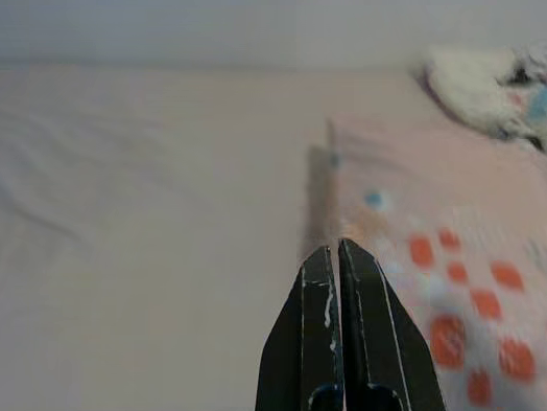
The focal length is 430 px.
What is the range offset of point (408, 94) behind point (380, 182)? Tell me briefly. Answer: 47.3 cm, approximately.
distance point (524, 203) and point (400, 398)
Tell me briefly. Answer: Approximately 50.1 cm.
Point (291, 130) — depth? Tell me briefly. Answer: Depth: 83.5 cm.
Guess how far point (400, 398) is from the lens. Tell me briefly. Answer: The camera is 6.6 cm from point (400, 398).
